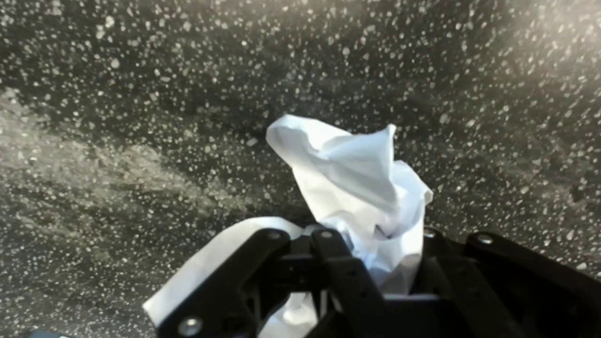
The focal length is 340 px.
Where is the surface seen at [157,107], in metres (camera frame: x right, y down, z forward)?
(-0.067, -0.030, 0.159)

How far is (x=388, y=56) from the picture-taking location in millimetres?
141

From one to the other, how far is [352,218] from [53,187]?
0.158m

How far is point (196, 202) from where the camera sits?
0.178 metres

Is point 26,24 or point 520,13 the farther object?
point 26,24

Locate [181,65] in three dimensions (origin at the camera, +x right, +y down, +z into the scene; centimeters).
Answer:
(-5.3, -4.6, 15.1)

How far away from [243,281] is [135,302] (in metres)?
0.150

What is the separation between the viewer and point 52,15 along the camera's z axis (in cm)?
14.8

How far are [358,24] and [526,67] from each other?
6.8cm

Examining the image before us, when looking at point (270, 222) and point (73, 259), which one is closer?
point (270, 222)

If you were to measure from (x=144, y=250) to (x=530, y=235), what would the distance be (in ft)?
0.656

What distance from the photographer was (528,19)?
0.427 feet

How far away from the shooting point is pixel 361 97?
0.486 feet

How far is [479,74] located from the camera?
0.459ft

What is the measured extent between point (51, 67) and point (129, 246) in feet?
0.323

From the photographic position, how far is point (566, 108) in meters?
0.141

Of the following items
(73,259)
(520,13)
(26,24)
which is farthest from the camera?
(73,259)

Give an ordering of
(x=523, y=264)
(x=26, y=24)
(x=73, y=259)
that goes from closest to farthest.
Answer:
(x=523, y=264)
(x=26, y=24)
(x=73, y=259)

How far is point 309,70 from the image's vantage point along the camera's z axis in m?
0.146

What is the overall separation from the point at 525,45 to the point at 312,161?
95 millimetres

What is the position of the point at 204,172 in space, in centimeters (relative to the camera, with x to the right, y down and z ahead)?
(-4.8, 0.1, 17.0)

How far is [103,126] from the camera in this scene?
0.166 metres

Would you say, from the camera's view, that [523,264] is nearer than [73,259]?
Yes
